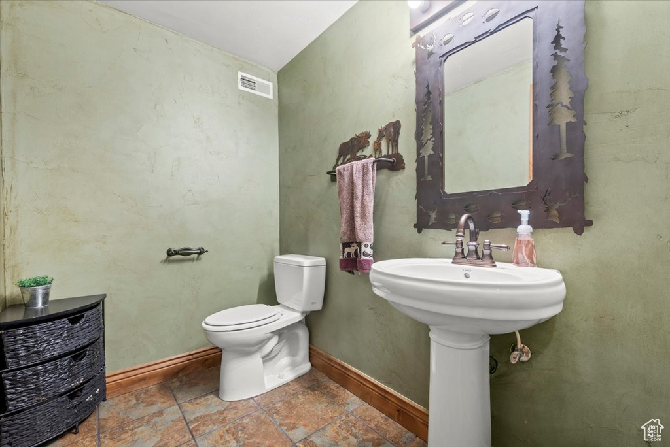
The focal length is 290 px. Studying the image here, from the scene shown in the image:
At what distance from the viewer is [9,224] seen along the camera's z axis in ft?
4.65

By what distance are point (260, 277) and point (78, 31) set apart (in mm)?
1807

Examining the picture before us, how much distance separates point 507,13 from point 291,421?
6.51 feet

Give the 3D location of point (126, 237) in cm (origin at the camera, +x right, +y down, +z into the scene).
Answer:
(-124, 8, 173)

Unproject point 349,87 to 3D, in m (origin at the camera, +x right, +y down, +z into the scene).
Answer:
(0.09, -0.80, 1.70)

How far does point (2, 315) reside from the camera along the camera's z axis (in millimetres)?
1289

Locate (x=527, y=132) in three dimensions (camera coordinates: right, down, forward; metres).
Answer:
(0.68, -0.33, 1.03)

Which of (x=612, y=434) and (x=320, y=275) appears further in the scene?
(x=320, y=275)

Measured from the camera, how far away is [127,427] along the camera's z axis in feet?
4.59

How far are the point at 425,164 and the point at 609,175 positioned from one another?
63cm

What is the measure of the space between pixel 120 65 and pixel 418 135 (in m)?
1.77

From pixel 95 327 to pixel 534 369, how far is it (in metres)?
1.94

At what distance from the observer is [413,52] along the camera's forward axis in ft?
4.50

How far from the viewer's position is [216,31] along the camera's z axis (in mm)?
1869

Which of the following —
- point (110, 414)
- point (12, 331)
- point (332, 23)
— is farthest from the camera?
point (332, 23)

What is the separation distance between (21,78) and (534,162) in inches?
93.1

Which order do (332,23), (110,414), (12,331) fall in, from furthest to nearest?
(332,23)
(110,414)
(12,331)

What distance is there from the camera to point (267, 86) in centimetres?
227

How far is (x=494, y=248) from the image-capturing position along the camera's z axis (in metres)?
1.02

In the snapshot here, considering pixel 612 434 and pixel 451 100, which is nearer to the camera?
pixel 612 434

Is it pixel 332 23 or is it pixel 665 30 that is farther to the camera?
pixel 332 23

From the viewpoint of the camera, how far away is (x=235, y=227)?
6.95ft

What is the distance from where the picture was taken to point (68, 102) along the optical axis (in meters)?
1.56
